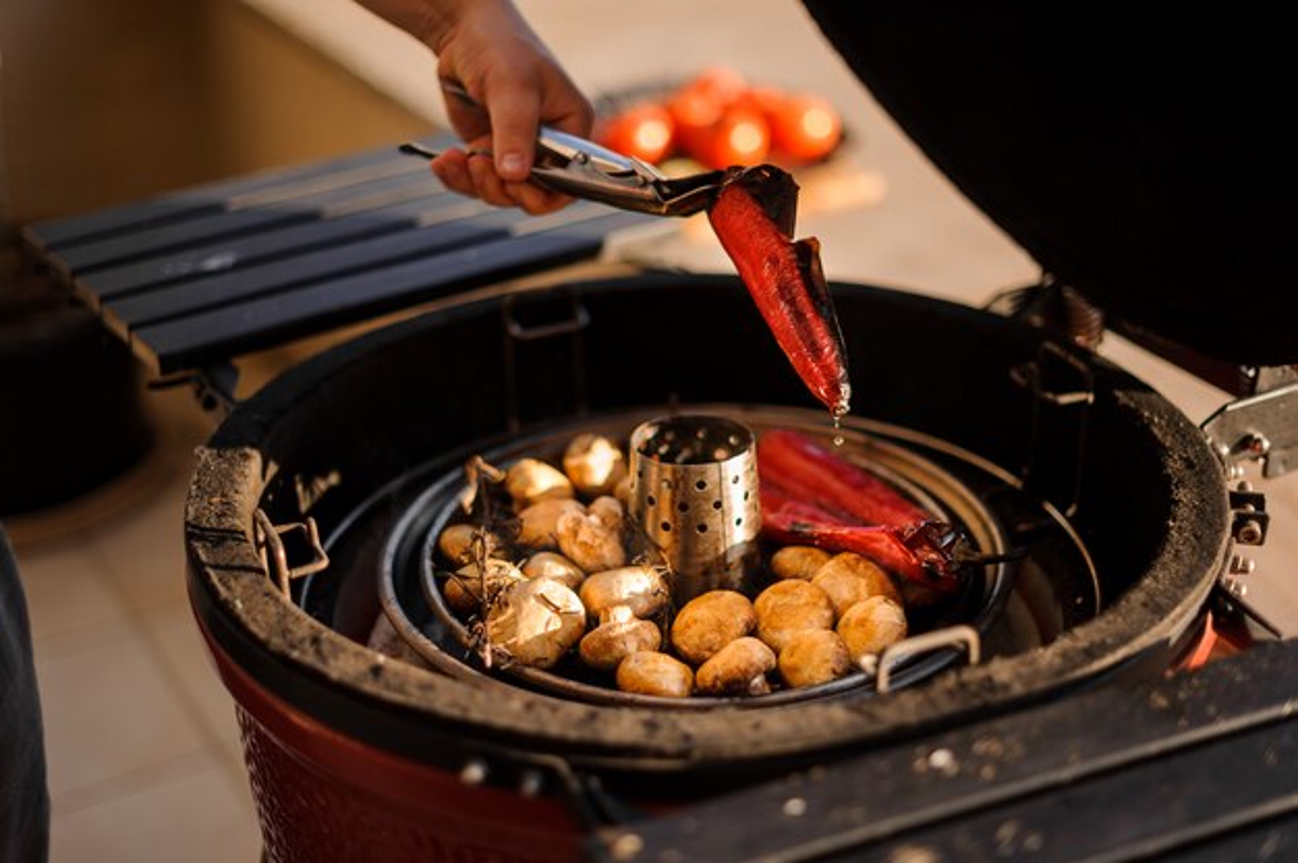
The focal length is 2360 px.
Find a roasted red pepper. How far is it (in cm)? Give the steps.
Pixel: (784, 276)
Edge pixels: (737, 171), (842, 413)
Size in pixels = sqrt((842 - 737)**2 + (413 - 171)**2) = 264 px
True size ~ 13.2 cm
Depth = focal length * true size / size in pixels = 2360 * 13.2 / 264 = 118.0 cm
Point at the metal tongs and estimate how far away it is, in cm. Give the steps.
Pixel: (604, 175)
Edge pixels: (401, 146), (712, 200)
Size in pixels = sqrt((712 - 401)**2 + (200 - 146)**2) = 316 px
True size ~ 16.6 cm
Depth = focal length * true size / size in pixels = 2360 * 16.6 / 316 = 124.0 cm
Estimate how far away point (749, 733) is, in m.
1.011
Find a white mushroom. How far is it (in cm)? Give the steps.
Pixel: (535, 623)
Edge pixels: (488, 633), (585, 613)
Size in pixels = sqrt((585 - 488)**2 + (633 - 613)**2) = 99 px
True size ~ 4.9 cm
Depth = focal length * true size / size in pixels = 2360 * 4.9 / 99 = 116.8 cm
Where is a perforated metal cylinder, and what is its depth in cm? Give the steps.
Pixel: (697, 498)
Edge pixels: (681, 415), (716, 588)
Size in pixels = sqrt((716 - 681)**2 + (588 - 415)**2) = 177 px
True size ~ 9.2 cm
Depth = focal length * true size / size in pixels = 2360 * 9.2 / 177 = 122.7 cm
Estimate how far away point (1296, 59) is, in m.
1.018
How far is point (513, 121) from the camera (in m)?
1.296
